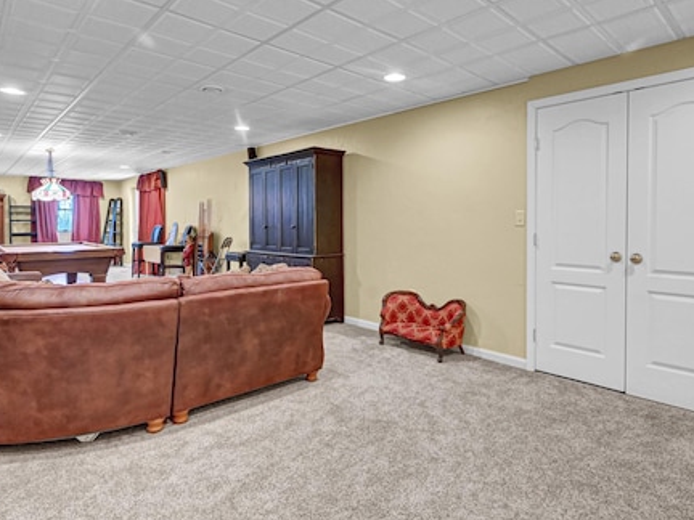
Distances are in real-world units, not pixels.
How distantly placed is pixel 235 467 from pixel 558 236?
9.64 feet

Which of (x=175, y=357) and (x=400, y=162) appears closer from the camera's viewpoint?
(x=175, y=357)

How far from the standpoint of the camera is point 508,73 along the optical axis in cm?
370

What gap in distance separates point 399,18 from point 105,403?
111 inches

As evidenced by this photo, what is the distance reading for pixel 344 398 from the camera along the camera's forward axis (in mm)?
3252

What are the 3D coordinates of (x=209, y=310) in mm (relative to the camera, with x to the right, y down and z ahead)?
(-856, 316, 2894)

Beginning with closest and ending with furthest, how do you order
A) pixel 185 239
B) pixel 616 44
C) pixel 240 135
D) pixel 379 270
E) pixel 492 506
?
pixel 492 506
pixel 616 44
pixel 379 270
pixel 240 135
pixel 185 239

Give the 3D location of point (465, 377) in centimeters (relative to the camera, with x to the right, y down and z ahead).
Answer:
(97, 96, 369)

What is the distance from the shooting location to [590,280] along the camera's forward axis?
3.50 m

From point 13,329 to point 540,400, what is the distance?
3246mm

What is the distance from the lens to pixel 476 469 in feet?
7.50

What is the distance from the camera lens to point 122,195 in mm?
12544

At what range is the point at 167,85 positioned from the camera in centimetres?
415

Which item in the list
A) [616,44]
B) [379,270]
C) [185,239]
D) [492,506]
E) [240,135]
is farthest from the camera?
[185,239]

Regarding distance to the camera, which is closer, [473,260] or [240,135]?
[473,260]

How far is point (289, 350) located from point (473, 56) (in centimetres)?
258

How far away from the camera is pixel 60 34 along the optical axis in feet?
9.98

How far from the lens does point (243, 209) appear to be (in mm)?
7663

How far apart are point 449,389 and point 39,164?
9463 mm

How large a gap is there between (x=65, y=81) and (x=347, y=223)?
3.18m

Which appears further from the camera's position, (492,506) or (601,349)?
(601,349)

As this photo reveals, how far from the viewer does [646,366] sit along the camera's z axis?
10.5 ft

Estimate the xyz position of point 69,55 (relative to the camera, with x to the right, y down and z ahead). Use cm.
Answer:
(-204, -151, 341)
